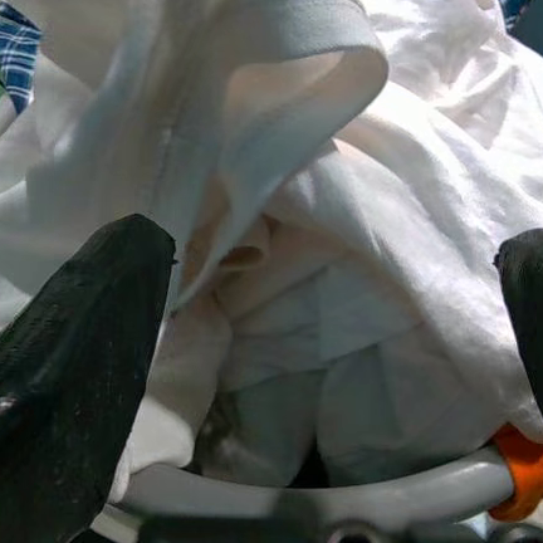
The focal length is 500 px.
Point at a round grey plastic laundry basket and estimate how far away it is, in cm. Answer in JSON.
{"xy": [453, 492], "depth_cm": 15.8}
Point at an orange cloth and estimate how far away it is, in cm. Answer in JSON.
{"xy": [537, 466], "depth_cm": 16.0}
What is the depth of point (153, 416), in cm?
18.6
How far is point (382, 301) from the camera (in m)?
0.16
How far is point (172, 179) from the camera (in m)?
0.14
